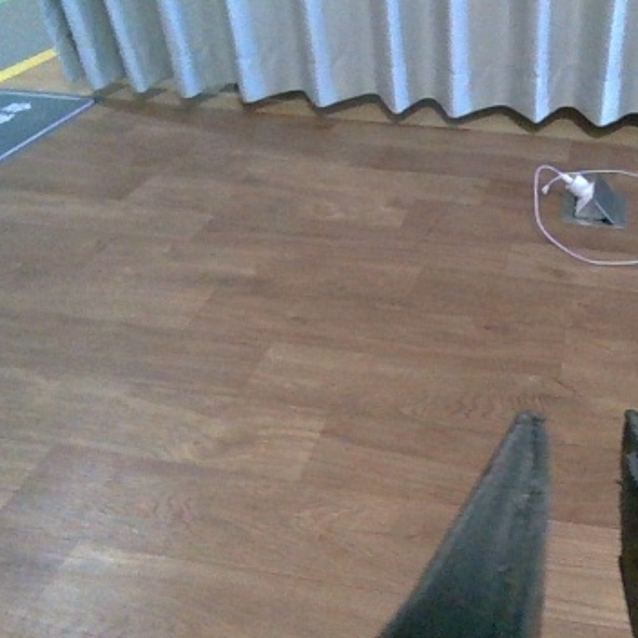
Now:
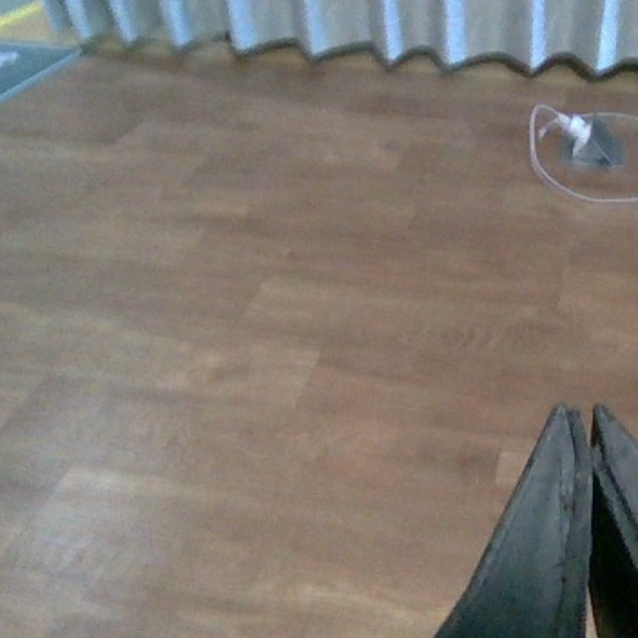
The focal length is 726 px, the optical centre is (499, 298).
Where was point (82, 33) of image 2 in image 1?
[95, 83]
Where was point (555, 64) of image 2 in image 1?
[558, 117]
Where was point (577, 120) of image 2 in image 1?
[580, 179]
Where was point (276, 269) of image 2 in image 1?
[281, 333]
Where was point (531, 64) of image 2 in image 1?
[535, 118]
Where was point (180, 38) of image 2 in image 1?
[190, 90]
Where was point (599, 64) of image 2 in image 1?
[601, 119]
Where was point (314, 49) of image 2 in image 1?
[322, 103]
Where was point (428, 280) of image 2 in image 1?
[432, 345]
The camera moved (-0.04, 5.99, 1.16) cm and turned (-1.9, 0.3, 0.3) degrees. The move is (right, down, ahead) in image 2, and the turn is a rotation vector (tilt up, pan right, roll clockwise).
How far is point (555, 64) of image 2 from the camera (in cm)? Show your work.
In image 1: (558, 117)
Lens distortion: small
With the camera's turn undone = (558, 117) rotated by (1.9, -0.3, -0.3) degrees = (554, 91)
Parallax in y = 91 - 64 = 27 px
Pixels from centre = 91 - 298 = -207 px
Depth = (focal length · move down - pixels from centre · move ahead) / parallax = (726 · 5.99 - (-207) · 1.16) / 27 = (4348.74 - (-240.12)) / 27 = 4588.86 / 27 = 170.0 cm
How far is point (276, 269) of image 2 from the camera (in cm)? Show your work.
In image 1: (281, 333)
Lens distortion: small
With the camera's turn undone = (281, 333) rotated by (1.9, -0.3, -0.3) degrees = (277, 310)
Parallax in y = 310 - 269 = 41 px
Pixels from centre = 310 - 298 = 12 px
Depth = (focal length · move down - pixels from centre · move ahead) / parallax = (726 · 5.99 - 12 · 1.16) / 41 = (4348.74 - 13.92) / 41 = 4334.82 / 41 = 105.7 cm
